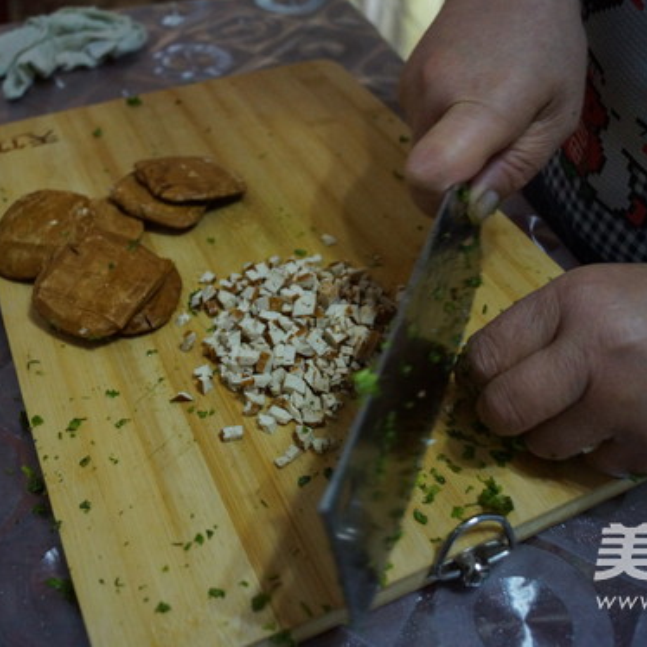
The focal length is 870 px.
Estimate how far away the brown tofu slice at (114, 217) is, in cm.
53.1
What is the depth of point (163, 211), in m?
0.534
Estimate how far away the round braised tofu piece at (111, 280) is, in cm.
47.7
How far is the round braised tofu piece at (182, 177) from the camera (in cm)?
54.4
